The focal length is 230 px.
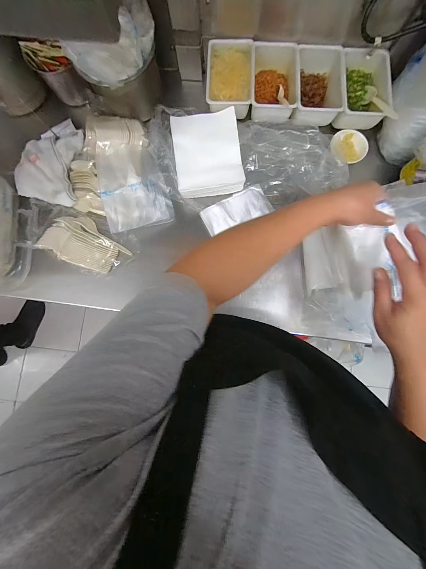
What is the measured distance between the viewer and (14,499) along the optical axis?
0.101 m

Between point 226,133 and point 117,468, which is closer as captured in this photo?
point 117,468

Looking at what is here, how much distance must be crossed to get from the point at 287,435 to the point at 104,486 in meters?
0.122

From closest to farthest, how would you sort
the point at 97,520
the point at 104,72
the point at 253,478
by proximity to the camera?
the point at 97,520 < the point at 253,478 < the point at 104,72

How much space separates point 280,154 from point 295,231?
276 mm

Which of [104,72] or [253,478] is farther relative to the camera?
[104,72]

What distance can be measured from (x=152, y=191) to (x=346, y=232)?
359mm

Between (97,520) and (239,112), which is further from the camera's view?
(239,112)

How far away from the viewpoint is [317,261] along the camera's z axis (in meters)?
0.454

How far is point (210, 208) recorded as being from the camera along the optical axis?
477 mm

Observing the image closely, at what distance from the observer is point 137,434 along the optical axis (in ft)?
0.453

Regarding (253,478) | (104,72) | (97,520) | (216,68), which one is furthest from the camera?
(216,68)

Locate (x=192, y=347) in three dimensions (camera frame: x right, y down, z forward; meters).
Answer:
(-0.018, 0.054, 0.202)

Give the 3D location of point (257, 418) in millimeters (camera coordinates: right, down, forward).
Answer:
(32, 96, 166)

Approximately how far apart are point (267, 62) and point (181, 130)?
236 millimetres

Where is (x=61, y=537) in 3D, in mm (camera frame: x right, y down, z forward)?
(-63, 106, 97)

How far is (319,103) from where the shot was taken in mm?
506

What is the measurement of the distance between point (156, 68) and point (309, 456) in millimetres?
669

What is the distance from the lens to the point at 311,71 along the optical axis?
0.480 metres

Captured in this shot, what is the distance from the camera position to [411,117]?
416 millimetres

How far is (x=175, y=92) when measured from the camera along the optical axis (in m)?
0.545

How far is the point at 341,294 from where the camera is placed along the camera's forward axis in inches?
17.55

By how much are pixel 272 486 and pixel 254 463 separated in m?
0.016
